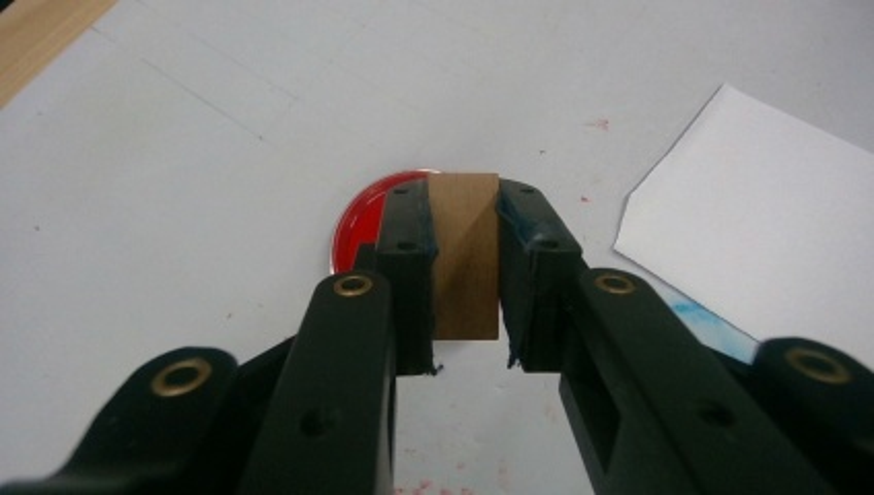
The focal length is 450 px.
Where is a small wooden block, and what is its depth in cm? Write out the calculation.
Location: (462, 192)
Endpoints: (463, 174), (463, 339)
Span in the image = 339 − 174 = 165 px
Real span ≈ 3.8 cm
Depth = focal length × real span ÷ span in the image = 450 × 3.8 ÷ 165 = 10.4 cm
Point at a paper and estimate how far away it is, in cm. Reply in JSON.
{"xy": [747, 221], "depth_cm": 20.5}
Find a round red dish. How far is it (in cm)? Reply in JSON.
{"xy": [355, 232], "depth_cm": 20.7}
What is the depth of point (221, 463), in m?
0.06
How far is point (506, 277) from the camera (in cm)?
9.7
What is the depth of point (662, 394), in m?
0.06
